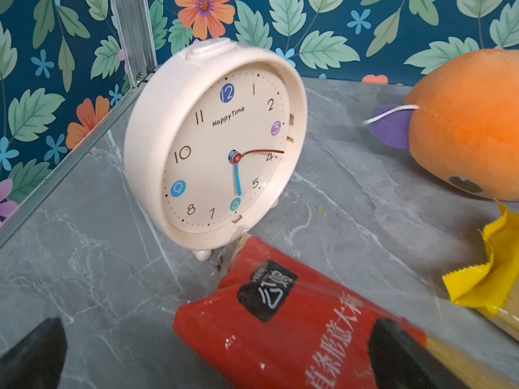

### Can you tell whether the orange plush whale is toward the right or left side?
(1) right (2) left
(1) right

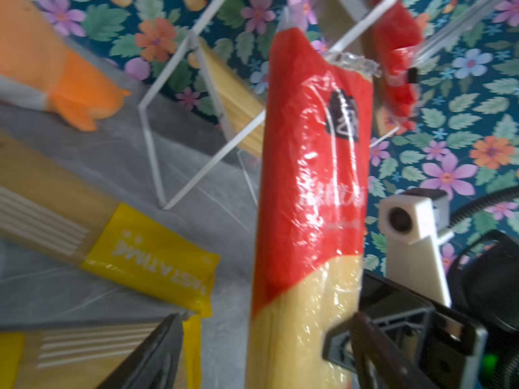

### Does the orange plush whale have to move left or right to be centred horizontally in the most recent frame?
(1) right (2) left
(1) right

